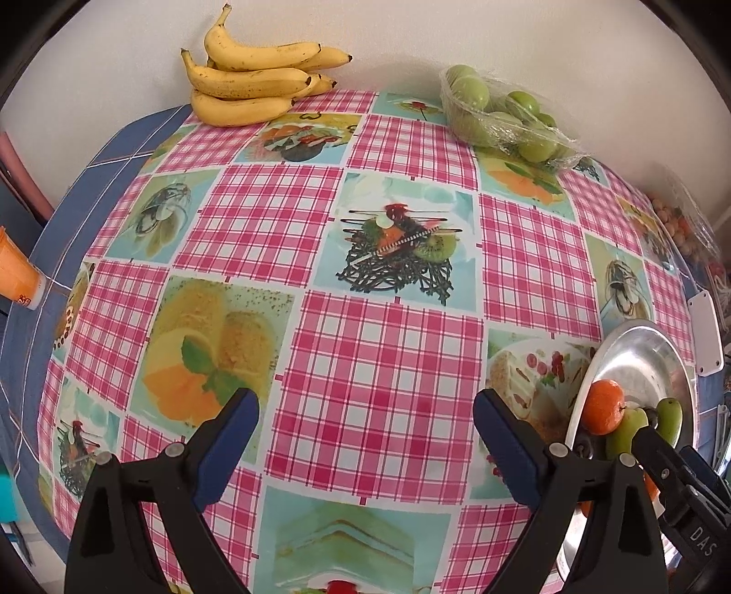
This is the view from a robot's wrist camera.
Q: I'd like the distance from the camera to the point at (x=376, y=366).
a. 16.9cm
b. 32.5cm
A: a
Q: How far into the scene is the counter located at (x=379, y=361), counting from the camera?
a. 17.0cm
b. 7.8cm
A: a
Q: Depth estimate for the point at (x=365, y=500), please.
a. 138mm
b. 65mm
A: a
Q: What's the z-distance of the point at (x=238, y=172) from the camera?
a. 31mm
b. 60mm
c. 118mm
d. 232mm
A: d
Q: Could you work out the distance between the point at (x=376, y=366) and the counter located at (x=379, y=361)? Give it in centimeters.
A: 0.3cm
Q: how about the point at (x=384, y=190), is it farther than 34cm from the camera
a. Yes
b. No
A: b
